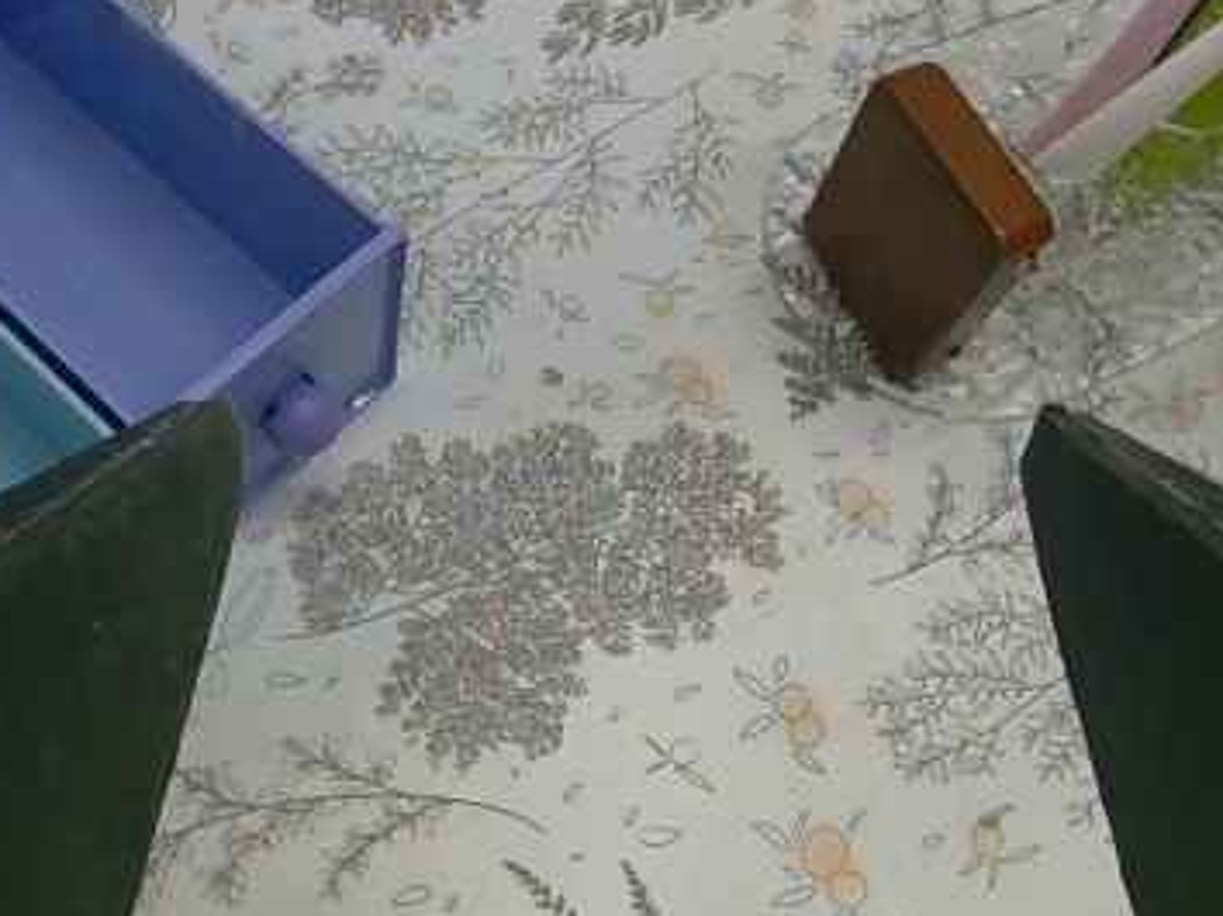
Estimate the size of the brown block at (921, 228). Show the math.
True size ≈ 6.2 cm
Edges: (847, 134), (986, 310)
Size in the image = √((986 - 847)² + (310 - 134)²) = 224 px
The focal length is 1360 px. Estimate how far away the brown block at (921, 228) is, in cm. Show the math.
Depth = focal length · true size / size in the image = 1360 · 6.2 / 224 = 37.6 cm
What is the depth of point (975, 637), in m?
0.366
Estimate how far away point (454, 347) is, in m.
0.383
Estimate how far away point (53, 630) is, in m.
0.104
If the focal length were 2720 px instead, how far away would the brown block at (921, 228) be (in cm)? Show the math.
Depth = focal length · true size / size in the image = 2720 · 6.2 / 224 = 75.3 cm
